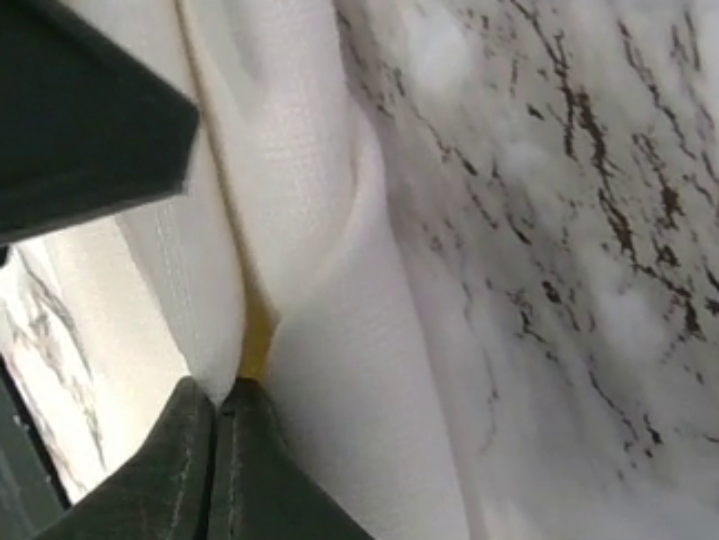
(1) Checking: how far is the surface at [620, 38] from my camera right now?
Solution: Looks like 3.8 inches.
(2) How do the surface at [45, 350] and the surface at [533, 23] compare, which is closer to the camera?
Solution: The surface at [533, 23], it seems.
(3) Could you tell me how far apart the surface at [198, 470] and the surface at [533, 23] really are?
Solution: It comes to 2.5 inches.
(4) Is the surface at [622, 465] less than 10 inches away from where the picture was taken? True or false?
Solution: True
